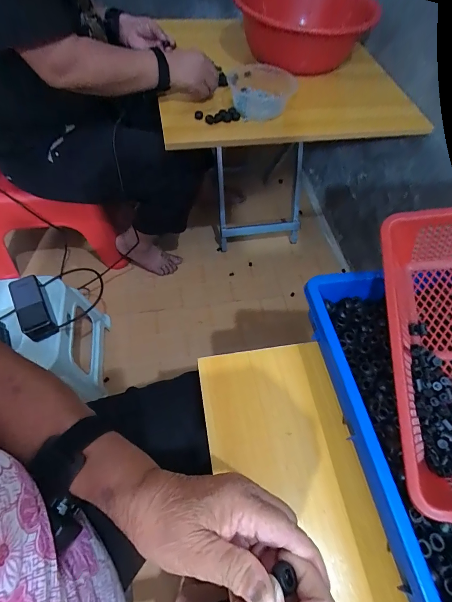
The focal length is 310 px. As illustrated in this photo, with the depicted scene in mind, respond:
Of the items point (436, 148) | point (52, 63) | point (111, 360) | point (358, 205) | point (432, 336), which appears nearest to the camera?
point (432, 336)

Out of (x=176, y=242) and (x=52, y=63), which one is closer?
(x=52, y=63)

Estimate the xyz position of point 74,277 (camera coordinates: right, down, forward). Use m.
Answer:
(-0.429, -0.065, 0.884)

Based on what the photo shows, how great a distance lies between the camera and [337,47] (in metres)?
0.807

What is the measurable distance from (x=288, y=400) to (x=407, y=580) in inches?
6.91

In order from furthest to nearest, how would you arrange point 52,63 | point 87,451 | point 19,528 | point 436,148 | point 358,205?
point 358,205
point 436,148
point 52,63
point 87,451
point 19,528

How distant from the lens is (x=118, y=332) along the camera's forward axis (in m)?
0.974

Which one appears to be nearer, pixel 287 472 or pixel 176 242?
pixel 287 472

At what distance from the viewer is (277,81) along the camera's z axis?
731 mm

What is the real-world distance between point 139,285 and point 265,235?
19.93 inches

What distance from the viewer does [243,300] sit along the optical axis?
1050 millimetres

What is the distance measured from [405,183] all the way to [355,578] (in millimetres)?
861

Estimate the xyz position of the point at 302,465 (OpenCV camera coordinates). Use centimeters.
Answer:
(8.2, 17.7, 33.8)

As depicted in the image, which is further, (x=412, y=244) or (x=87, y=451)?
(x=412, y=244)

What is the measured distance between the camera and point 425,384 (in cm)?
34.5

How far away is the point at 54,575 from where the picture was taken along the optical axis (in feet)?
0.698

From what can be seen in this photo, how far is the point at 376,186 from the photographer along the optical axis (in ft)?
3.076

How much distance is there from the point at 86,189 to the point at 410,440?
787 mm

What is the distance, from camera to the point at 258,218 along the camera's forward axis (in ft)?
4.396

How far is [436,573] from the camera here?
10.90 inches

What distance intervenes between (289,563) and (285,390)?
17.3cm

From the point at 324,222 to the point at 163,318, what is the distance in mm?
748

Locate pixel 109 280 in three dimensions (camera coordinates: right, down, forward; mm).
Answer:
(-381, -67, 1023)
